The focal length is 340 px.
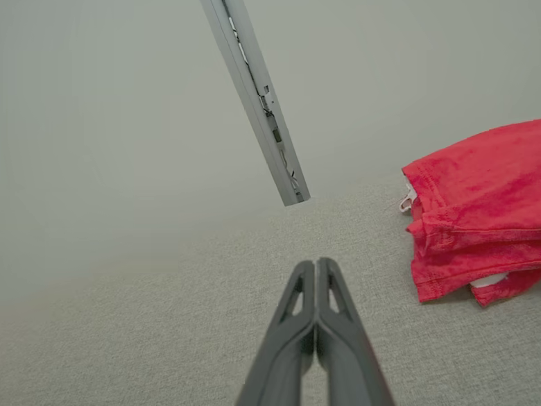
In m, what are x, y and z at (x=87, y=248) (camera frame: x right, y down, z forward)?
(-0.468, 0.118, 0.927)

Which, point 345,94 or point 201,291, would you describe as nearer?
point 201,291

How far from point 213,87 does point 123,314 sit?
0.516 meters

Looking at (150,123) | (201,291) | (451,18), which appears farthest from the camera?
(150,123)

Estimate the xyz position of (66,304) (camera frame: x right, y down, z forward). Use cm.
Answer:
(-26.7, 13.4, 46.8)

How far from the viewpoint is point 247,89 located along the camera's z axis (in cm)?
74.7

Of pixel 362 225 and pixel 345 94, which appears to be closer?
pixel 362 225

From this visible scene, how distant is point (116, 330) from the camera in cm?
35.6

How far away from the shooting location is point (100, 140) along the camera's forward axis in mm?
811

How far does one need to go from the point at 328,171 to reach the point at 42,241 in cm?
74.4

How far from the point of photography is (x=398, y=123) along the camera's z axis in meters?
0.744

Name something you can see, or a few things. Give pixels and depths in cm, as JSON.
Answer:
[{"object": "garment", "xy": [526, 198], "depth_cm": 21.4}]

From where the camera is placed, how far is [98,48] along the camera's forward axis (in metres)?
0.739

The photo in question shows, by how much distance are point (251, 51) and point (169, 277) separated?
1.638ft

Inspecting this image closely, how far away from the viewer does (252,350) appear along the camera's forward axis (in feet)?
0.842

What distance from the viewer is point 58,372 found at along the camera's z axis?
0.328m

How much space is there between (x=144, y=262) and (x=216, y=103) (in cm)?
39.7

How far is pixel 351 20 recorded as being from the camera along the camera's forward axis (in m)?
0.677
